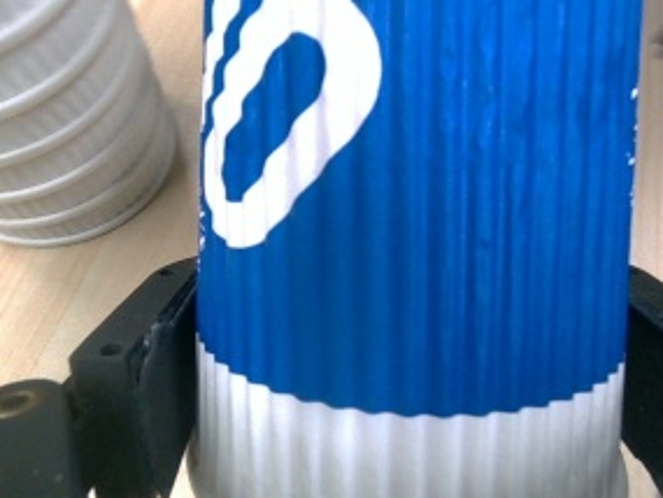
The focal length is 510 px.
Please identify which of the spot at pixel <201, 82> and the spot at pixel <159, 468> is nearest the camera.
The spot at pixel <159, 468>, it seems.
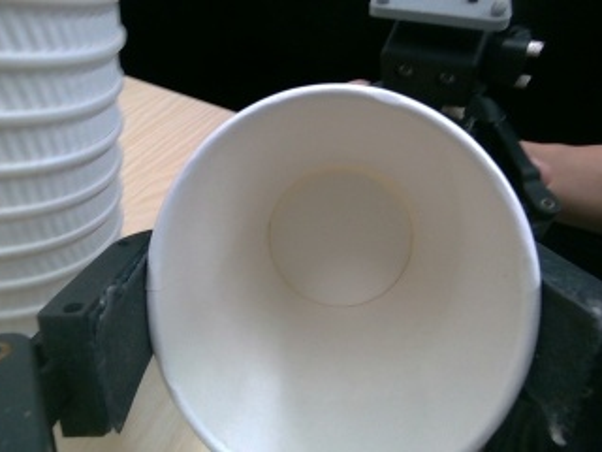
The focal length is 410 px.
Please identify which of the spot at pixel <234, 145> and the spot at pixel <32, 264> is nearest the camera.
The spot at pixel <234, 145>, it seems.
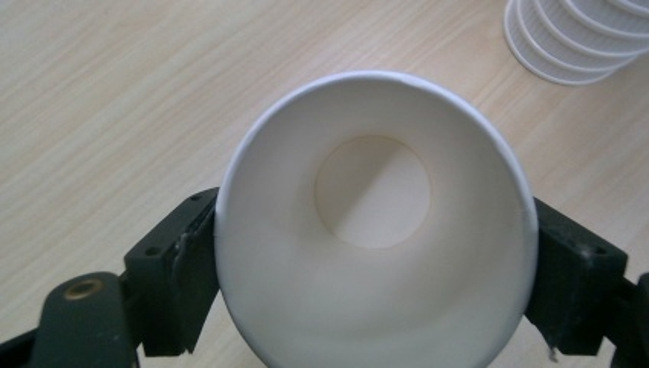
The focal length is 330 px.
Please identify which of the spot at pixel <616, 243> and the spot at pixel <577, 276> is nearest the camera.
The spot at pixel <577, 276>, it seems.
